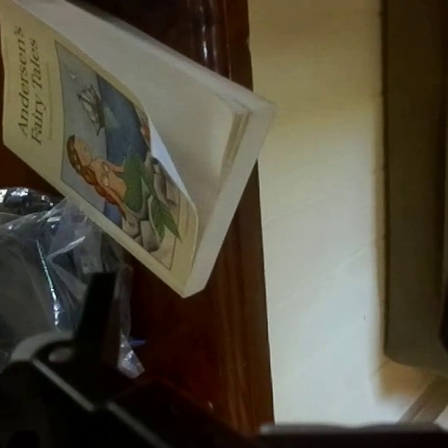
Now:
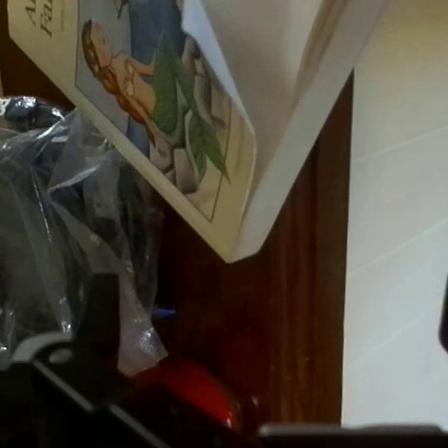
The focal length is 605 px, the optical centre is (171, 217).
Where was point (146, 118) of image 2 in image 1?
[119, 201]
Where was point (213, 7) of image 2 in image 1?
[164, 133]
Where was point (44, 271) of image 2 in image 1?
[48, 317]
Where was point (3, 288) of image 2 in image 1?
[7, 337]
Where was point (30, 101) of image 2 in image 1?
[23, 191]
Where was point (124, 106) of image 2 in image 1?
[102, 193]
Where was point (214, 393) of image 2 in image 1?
hidden
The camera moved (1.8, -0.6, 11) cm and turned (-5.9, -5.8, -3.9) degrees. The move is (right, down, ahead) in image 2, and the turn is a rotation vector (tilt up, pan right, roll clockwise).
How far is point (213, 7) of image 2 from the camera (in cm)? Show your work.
Same point in image 1: (164, 133)
Lens distortion: small
Corrected for the turn = (164, 133) rotated by (5.9, 5.8, 3.9) degrees = (234, 70)
Disparity in y = 70 - 7 = 63 px
Pixels from centre = 70 - 217 = -147 px
Depth = (focal length * move down - pixels from centre * move ahead) / disparity = (605 * (-0.6) - (-147) * 11) / 63 = (-363 - (-1617)) / 63 = 1254 / 63 = 19.9 cm
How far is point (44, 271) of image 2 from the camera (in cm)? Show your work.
Same point in image 1: (48, 317)
Lens distortion: small
Corrected for the turn = (48, 317) rotated by (5.9, 5.8, 3.9) degrees = (107, 247)
Disparity in x = 107 - 44 = 63 px
Pixels from centre = 107 - 171 = -64 px
Depth = (focal length * move right - pixels from centre * move ahead) / disparity = (605 * 1.8 - (-64) * 11) / 63 = (1089 - (-704)) / 63 = 1793 / 63 = 28.5 cm
